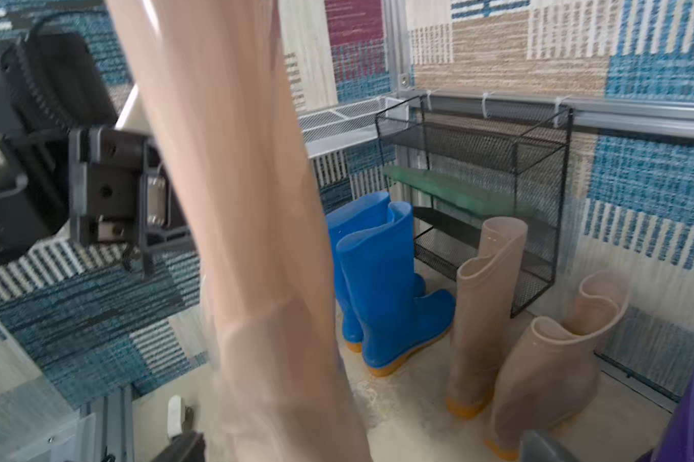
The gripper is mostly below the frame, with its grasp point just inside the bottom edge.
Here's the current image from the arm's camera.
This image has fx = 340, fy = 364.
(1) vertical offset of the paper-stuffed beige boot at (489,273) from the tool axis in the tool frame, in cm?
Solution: 10.9 cm down
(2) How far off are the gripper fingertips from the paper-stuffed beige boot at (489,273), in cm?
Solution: 35.0 cm
